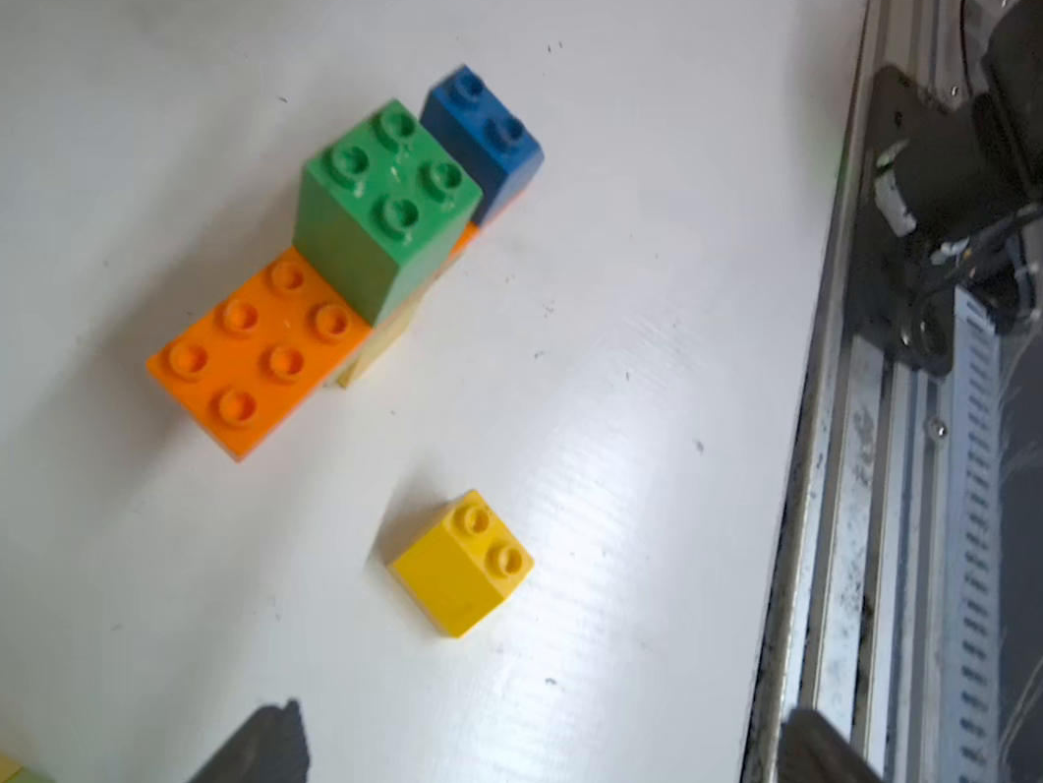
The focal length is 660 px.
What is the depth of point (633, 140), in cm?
32.8
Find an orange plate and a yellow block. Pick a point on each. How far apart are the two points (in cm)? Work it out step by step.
Orange plate: at (251, 360), depth ≈ 17.0 cm
Yellow block: at (467, 561), depth ≈ 20.8 cm
Difference across the image ≈ 7.8 cm
Depth difference = 20.8 − 17.0 = 3.8 cm
Total distance = √(difference across the image² + depth difference²) = √(7.8² + 3.8²) = 8.7 cm
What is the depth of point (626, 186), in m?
0.317
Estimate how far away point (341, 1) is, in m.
0.280
